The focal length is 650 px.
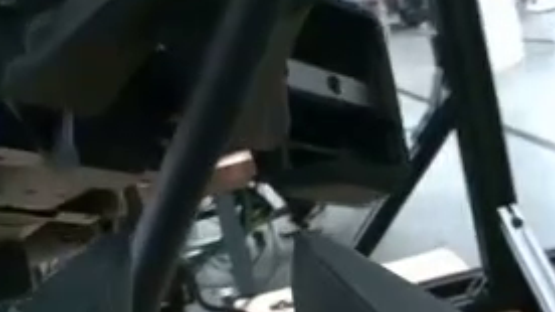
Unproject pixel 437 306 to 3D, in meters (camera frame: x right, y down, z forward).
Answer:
(0.018, 0.018, 0.081)

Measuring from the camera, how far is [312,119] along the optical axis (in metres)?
0.16

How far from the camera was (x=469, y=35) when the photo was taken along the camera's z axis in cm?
64.9

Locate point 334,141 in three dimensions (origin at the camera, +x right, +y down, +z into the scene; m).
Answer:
(0.013, -0.004, 0.165)

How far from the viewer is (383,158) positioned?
0.18 m

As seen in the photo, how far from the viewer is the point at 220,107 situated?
0.12 meters

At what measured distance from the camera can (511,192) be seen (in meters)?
0.70

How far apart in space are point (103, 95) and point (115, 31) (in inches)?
0.69

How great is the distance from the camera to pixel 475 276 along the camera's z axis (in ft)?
2.49

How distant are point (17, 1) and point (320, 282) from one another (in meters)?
0.09

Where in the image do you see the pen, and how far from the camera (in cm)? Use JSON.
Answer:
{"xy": [212, 109], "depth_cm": 12.0}

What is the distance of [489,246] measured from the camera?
70.7cm

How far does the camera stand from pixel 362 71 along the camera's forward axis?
0.541 feet

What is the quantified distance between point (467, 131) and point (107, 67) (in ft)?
1.93

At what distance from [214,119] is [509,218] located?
2.042ft
